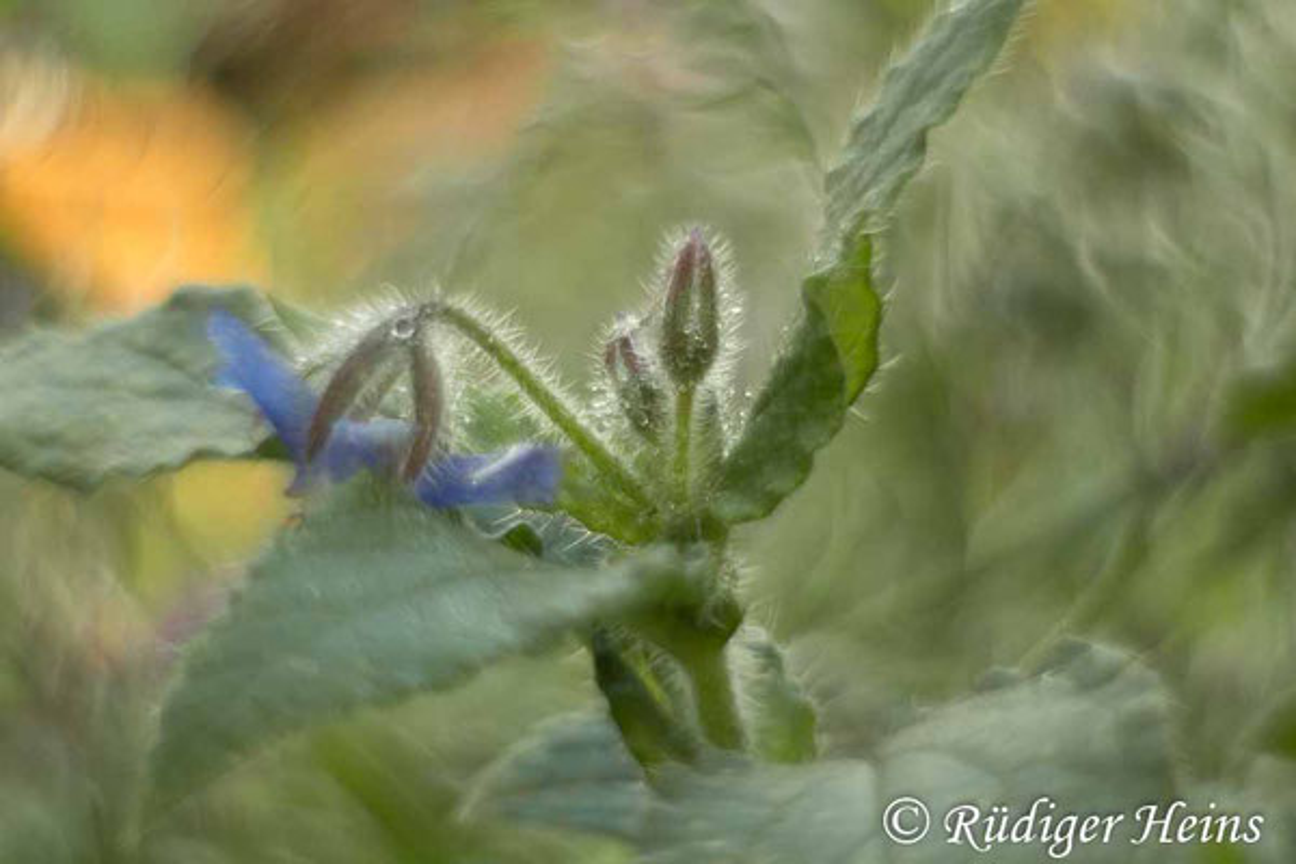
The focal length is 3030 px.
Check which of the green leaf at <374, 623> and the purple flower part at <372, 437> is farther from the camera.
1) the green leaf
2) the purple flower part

2

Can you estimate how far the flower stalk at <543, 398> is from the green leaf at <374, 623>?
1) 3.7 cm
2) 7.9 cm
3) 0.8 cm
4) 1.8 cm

1

